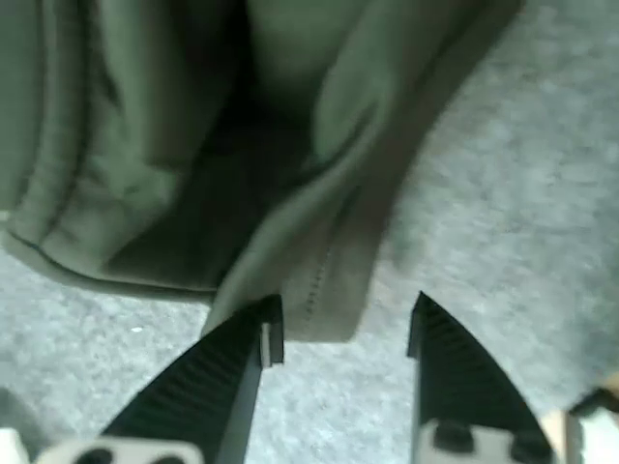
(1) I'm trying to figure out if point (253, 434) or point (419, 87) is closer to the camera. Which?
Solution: point (419, 87)
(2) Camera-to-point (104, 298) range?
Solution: about 14.9 cm
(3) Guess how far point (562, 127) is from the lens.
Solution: about 12.5 cm
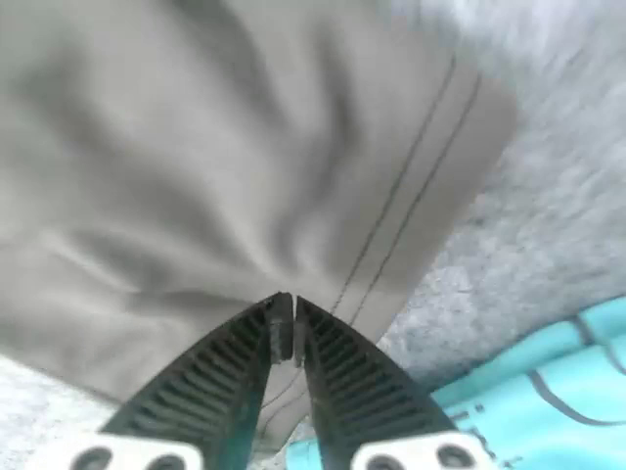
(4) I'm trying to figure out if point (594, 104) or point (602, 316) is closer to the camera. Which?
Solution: point (594, 104)
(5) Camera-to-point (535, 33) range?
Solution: about 10.4 cm
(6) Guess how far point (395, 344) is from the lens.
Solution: about 16.0 cm
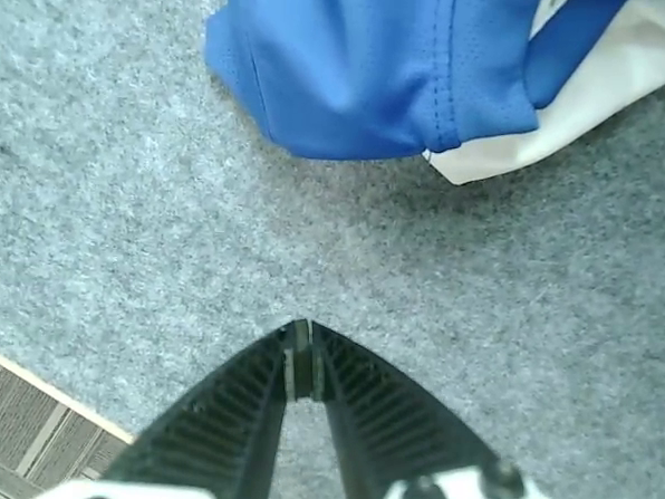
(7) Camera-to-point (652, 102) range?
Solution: about 16.2 cm
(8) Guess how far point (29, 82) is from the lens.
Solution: about 17.4 cm
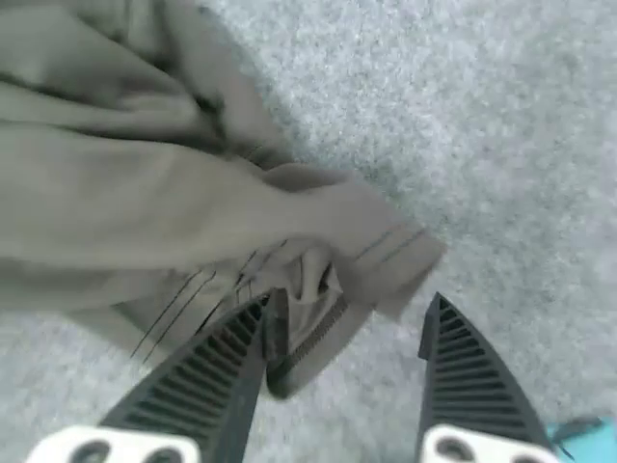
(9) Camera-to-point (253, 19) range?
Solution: about 20.3 cm
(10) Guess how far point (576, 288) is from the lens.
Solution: about 24.5 cm
